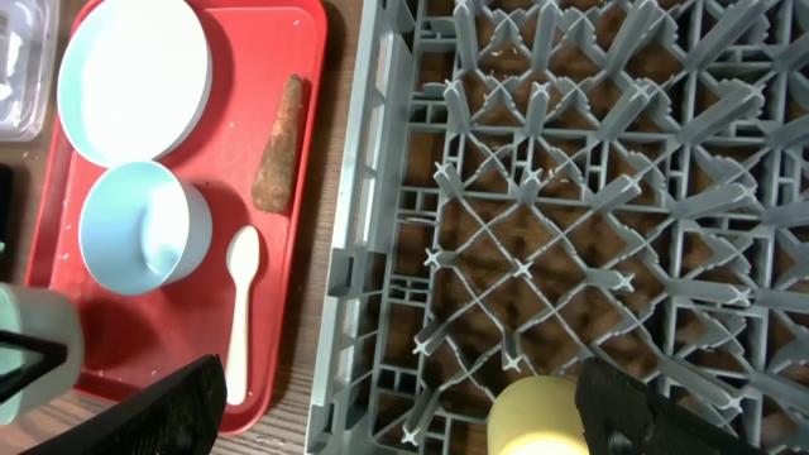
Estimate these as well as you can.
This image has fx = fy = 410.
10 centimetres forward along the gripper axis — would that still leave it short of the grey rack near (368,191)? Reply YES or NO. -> YES
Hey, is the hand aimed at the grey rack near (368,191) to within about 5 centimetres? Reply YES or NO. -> YES
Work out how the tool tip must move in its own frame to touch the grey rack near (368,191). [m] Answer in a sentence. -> The hand-frame displacement from the fingertips to the grey rack near (368,191) is 0.023 metres to the left, 0.024 metres down and 0.196 metres forward.
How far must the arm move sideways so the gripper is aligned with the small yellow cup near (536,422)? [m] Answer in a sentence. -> To be in line with the small yellow cup near (536,422), the fingertips should slide 0.068 metres to the right.
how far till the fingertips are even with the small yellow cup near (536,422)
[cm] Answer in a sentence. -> Ignoring sideways offset, the small yellow cup near (536,422) is ahead of the fingertips along the tool axis by 7.3 centimetres.
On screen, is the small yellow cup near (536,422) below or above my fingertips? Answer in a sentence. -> The small yellow cup near (536,422) appears below the fingertips in the image.
